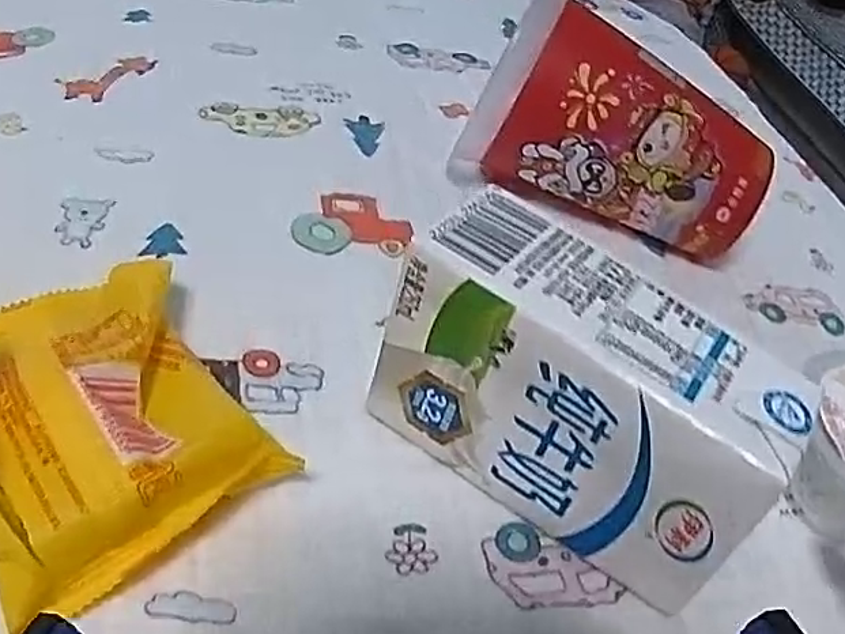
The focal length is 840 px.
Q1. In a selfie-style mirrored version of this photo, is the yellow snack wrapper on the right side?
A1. yes

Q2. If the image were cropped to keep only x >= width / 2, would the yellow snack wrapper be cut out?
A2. yes

